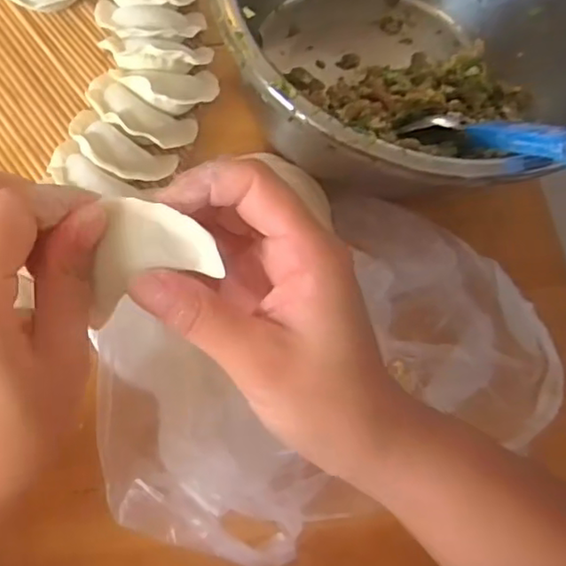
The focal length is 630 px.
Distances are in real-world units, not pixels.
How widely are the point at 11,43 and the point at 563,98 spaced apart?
0.319m

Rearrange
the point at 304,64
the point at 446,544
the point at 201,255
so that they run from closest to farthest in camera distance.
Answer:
the point at 201,255 → the point at 446,544 → the point at 304,64

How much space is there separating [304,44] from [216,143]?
0.090 m

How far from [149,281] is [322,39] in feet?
0.846

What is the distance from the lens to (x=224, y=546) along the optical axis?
11.15 inches

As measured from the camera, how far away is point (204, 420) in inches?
12.08

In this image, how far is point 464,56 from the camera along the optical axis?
385 millimetres

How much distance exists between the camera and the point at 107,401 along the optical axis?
0.279m

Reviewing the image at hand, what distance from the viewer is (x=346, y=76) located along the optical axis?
40.4 cm

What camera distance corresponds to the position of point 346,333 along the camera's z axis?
0.224 meters

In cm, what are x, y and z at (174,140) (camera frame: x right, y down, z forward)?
(-6.2, -7.9, 34.1)

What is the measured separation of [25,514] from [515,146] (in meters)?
0.278

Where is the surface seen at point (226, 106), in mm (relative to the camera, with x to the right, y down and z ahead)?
(-36, -108, 378)

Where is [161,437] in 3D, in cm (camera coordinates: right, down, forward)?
(-6.1, 7.5, 30.3)

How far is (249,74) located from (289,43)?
13.3 cm

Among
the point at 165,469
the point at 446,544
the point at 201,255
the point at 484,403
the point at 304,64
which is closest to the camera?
the point at 201,255

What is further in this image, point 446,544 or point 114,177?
point 114,177

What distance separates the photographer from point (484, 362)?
13.47 inches

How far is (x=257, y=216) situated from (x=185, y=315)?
4.4 centimetres

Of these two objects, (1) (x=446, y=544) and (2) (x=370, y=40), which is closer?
(1) (x=446, y=544)

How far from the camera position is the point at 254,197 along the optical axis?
22.4cm

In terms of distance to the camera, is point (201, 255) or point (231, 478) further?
point (231, 478)

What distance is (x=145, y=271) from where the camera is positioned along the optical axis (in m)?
0.217
